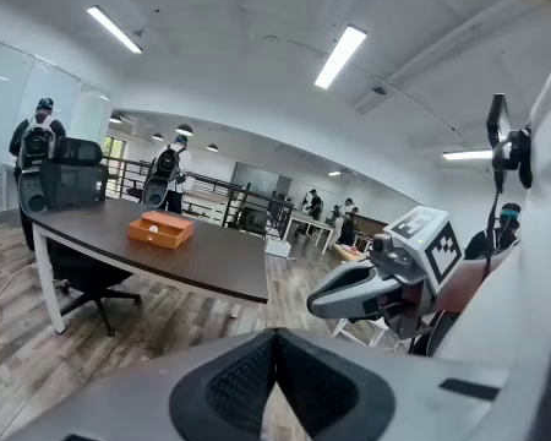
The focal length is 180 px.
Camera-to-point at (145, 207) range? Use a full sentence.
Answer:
The z-distance from the camera to the point at (145, 207) is 4.1 feet.
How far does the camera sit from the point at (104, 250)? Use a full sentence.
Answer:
The camera's distance to the point at (104, 250) comes out to 1.8 feet.
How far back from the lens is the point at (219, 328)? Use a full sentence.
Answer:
From where the picture was taken, the point at (219, 328) is about 4.3 feet away.
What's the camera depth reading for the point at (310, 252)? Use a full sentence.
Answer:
The depth of the point at (310, 252) is 15.0 feet.
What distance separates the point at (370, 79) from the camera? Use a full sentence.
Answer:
The point at (370, 79) sits 8.2 feet from the camera.
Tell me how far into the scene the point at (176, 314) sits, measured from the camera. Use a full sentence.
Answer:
The point at (176, 314) appears at a camera distance of 4.3 feet.
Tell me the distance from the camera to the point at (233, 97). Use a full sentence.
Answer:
In camera coordinates, the point at (233, 97) has a depth of 10.9 feet.
